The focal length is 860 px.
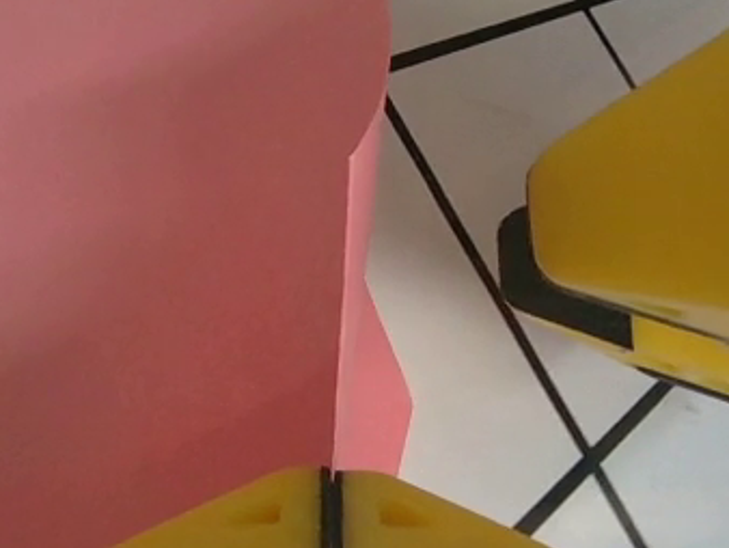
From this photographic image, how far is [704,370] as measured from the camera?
0.426 feet

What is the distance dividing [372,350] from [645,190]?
0.292ft

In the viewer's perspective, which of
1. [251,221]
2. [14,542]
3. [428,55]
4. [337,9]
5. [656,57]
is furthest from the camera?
[656,57]

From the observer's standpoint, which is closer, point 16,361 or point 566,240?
point 566,240

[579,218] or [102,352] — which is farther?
[102,352]

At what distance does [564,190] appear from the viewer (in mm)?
95

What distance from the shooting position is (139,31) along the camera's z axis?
15.8 centimetres

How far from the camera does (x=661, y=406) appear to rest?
215 millimetres

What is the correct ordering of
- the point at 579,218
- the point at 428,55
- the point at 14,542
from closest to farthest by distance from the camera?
the point at 579,218 < the point at 14,542 < the point at 428,55

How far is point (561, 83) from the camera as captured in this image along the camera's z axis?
23.9 centimetres

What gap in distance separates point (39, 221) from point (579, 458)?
12.4 centimetres

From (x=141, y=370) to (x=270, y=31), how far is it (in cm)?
7.8

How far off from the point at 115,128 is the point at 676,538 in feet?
0.501

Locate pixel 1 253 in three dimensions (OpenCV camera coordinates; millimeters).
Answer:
(-57, -3, 131)

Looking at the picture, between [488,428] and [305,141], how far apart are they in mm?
70

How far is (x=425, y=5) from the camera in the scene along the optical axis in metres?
0.216

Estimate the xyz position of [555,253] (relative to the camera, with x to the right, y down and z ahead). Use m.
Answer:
(0.021, -0.002, 0.095)

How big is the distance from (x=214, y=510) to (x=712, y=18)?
0.292 m

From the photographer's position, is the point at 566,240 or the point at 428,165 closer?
the point at 566,240

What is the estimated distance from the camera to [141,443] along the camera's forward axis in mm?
134

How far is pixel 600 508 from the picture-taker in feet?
0.626

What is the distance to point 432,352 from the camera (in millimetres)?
178

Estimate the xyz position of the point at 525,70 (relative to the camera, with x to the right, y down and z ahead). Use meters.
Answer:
(0.044, -0.056, 0.231)
